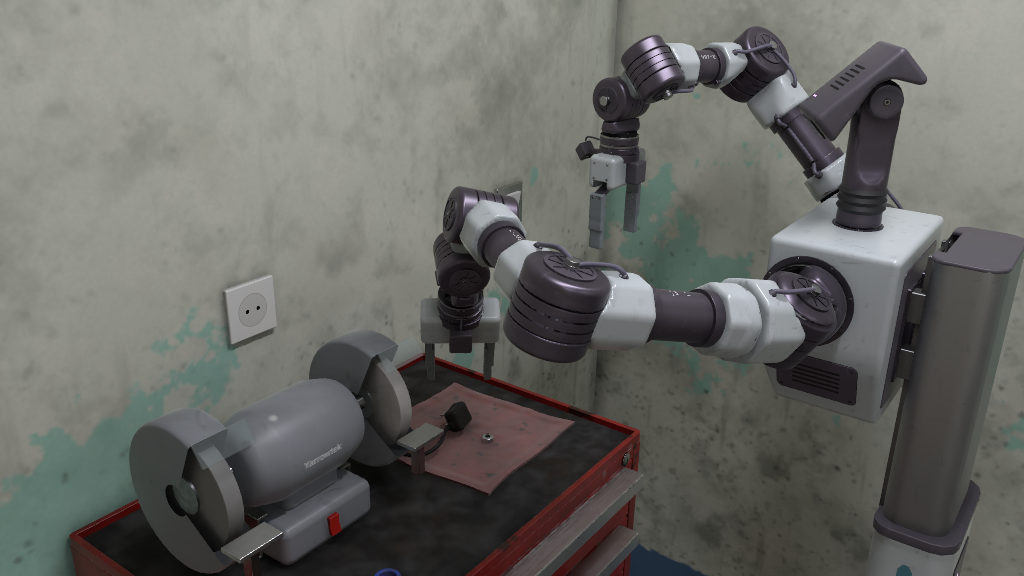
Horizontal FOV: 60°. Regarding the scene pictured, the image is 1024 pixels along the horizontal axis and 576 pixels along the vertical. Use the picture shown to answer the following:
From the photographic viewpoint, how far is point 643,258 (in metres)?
2.067

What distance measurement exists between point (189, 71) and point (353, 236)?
1.289ft

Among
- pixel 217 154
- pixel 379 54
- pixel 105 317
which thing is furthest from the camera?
pixel 379 54

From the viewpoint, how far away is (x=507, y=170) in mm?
1727

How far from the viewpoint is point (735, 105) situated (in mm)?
1827

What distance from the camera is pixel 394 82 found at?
4.646 ft

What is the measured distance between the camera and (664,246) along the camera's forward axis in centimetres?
202.4

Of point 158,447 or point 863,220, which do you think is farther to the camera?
point 863,220

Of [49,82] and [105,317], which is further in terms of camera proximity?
[105,317]

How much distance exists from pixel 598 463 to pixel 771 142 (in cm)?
85.6

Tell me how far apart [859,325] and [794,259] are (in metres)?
0.120

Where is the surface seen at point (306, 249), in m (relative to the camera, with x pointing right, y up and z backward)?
(-0.314, 0.059, -1.345)

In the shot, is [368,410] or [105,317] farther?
[368,410]

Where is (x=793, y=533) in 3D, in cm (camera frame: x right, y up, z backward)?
(65.4, -57.0, -204.3)

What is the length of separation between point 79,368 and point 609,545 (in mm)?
794

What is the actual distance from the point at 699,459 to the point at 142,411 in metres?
1.376

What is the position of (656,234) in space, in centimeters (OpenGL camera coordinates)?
(33.3, 12.3, -202.8)

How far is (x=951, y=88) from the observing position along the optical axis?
5.187 feet

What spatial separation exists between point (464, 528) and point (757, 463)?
1.089m

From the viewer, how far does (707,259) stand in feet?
6.459

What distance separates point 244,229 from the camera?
1241 mm

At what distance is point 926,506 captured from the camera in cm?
121.9

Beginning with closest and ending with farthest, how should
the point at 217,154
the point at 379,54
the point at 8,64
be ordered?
the point at 8,64 → the point at 217,154 → the point at 379,54
